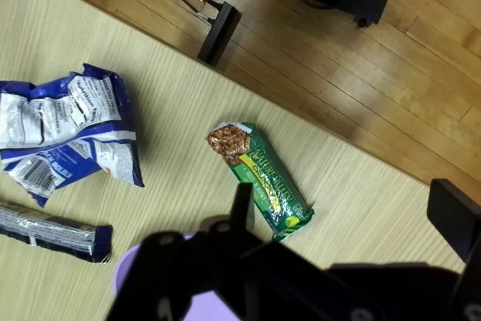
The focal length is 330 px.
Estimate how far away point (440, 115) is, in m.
1.002
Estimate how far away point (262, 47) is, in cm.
101.0
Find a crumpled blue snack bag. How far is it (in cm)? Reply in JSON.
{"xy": [63, 129], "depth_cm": 30.5}
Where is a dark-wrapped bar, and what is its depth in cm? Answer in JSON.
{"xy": [55, 230], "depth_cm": 35.8}
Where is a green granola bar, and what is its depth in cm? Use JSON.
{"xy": [266, 181], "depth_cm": 31.5}
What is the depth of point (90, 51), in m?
0.331
